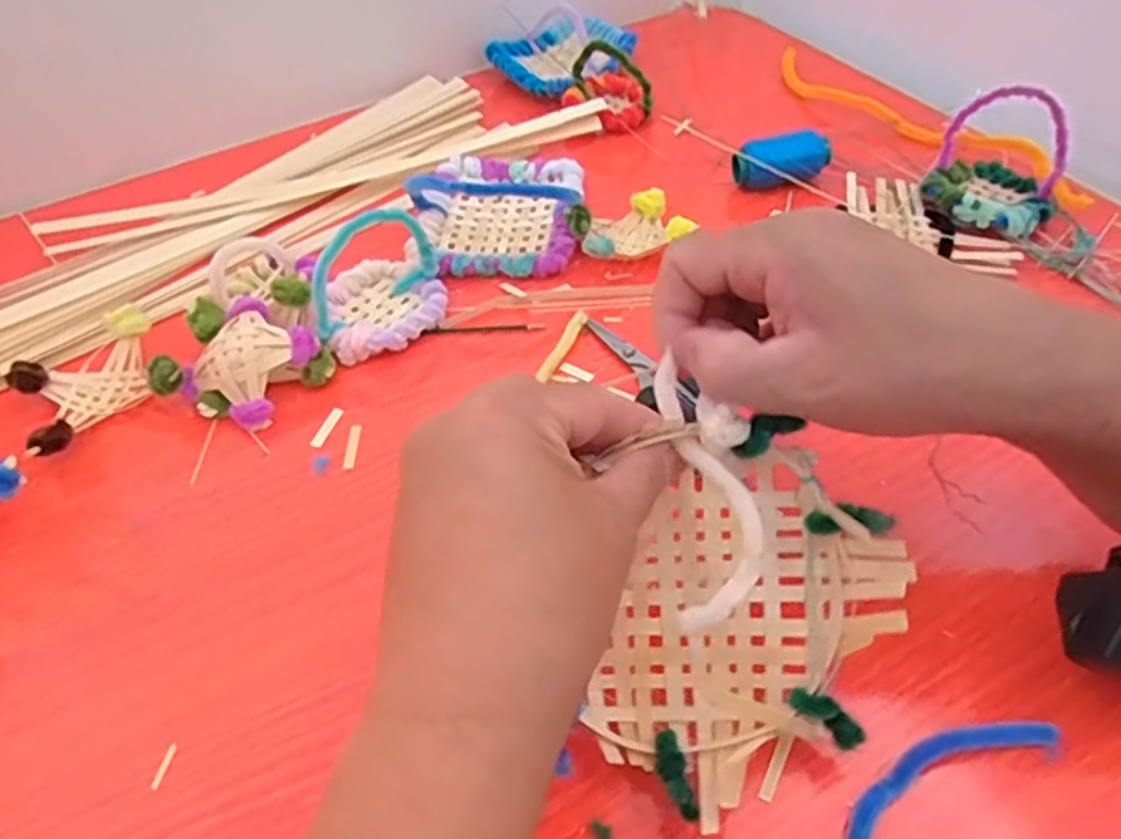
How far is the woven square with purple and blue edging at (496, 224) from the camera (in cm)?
45.1
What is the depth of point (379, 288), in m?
0.38
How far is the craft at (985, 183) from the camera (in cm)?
43.1
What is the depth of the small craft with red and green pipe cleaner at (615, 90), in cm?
53.4
